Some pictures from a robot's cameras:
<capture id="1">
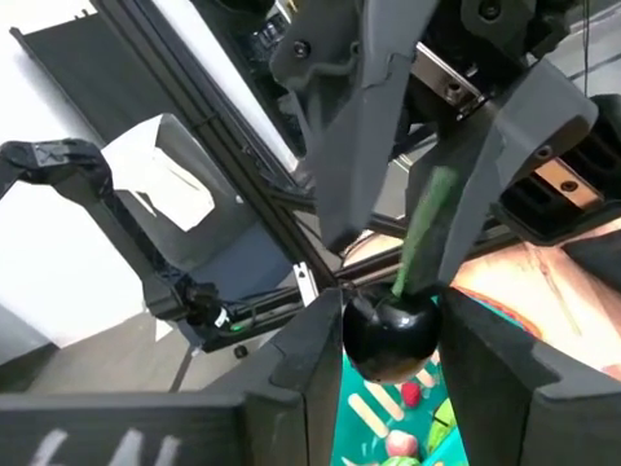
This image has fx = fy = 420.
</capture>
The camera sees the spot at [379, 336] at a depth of 0.10 m.
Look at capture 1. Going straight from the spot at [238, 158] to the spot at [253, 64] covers 3.45 m.
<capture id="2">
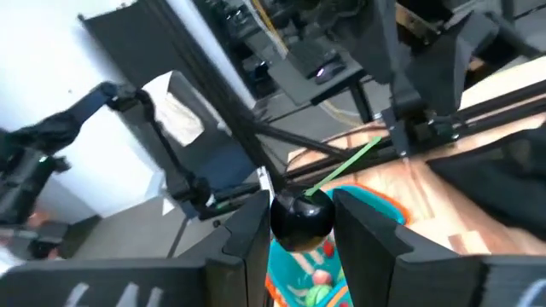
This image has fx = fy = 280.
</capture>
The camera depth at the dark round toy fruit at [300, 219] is 0.09 m.
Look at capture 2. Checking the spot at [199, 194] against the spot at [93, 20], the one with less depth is the spot at [199, 194].
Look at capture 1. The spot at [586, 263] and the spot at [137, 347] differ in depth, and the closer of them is the spot at [586, 263].
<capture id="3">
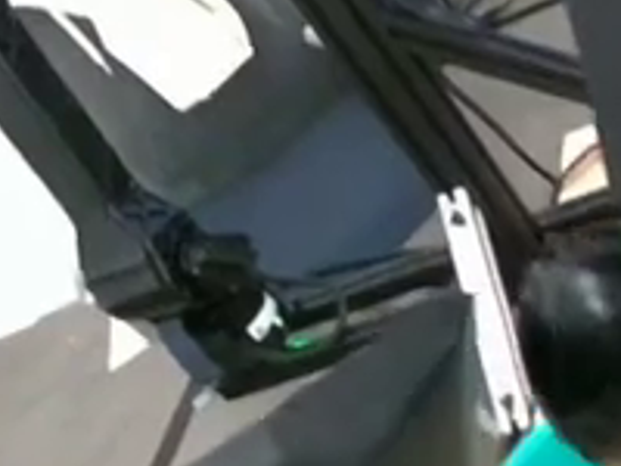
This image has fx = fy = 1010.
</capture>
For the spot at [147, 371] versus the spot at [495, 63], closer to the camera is the spot at [495, 63].
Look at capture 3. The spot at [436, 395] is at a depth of 0.09 m.
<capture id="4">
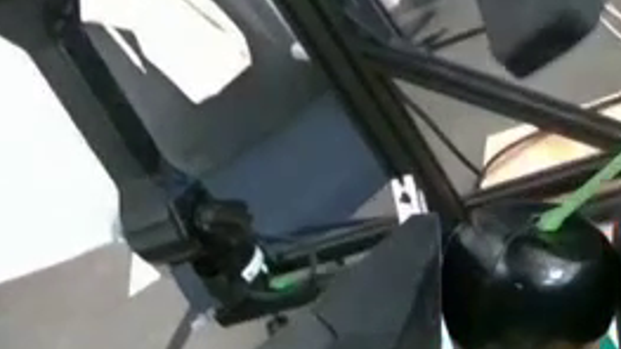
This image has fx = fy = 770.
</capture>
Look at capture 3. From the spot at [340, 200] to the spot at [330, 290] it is 0.89 m.
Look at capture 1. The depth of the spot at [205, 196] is 1.84 m.
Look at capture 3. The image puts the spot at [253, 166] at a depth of 1.97 m.
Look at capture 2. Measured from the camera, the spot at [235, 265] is 0.05 m away.
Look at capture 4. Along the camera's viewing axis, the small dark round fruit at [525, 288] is 0.09 m out.
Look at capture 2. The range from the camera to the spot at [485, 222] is 0.44 m.
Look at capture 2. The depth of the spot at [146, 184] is 3.32 m.
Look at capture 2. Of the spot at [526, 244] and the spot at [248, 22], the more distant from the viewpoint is the spot at [248, 22].
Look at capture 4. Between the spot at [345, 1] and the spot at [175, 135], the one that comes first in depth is the spot at [345, 1].
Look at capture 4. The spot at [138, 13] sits 1.78 m from the camera.
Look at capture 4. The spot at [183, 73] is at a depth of 1.83 m.
